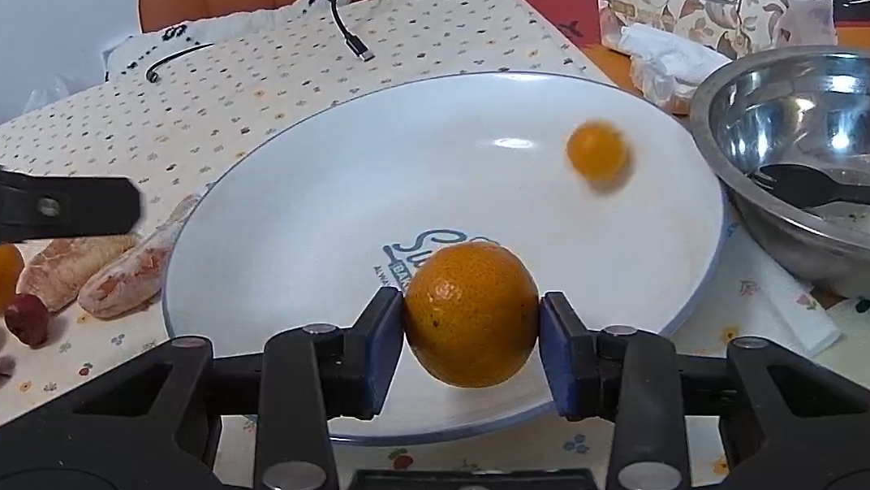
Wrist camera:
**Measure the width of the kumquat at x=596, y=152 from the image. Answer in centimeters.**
2.7cm

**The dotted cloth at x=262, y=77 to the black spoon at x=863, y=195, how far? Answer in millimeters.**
432mm

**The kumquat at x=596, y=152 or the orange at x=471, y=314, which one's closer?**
the orange

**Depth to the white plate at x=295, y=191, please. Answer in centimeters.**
27.0cm

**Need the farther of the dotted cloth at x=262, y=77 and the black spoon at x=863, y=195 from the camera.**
the dotted cloth

